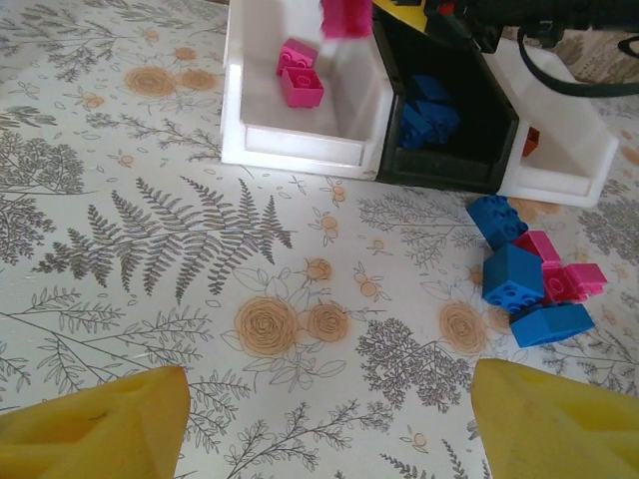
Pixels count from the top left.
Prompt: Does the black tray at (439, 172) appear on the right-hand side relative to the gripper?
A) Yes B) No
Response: A

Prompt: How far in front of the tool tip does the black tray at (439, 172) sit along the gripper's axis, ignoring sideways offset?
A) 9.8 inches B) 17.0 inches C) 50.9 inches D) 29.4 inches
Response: A

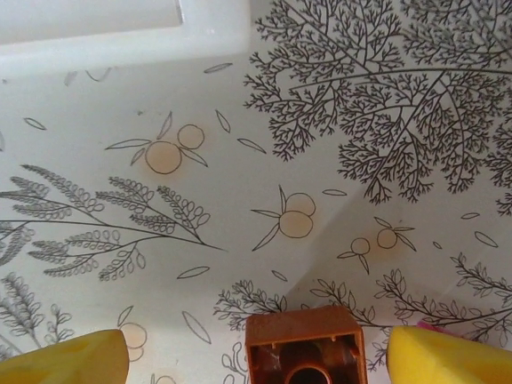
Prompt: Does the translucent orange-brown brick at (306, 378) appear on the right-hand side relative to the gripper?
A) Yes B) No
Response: A

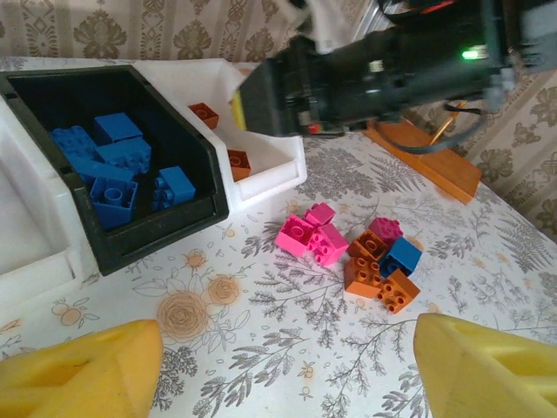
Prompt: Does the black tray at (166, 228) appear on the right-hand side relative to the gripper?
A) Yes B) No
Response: B

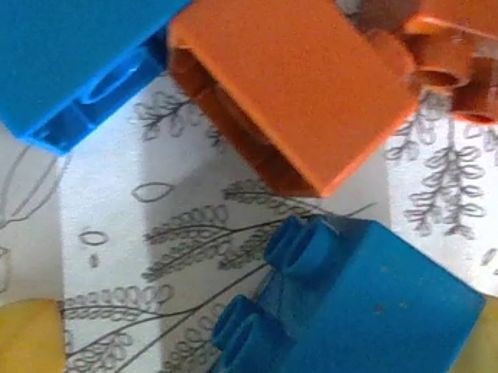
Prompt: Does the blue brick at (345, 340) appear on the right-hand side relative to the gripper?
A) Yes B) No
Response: A

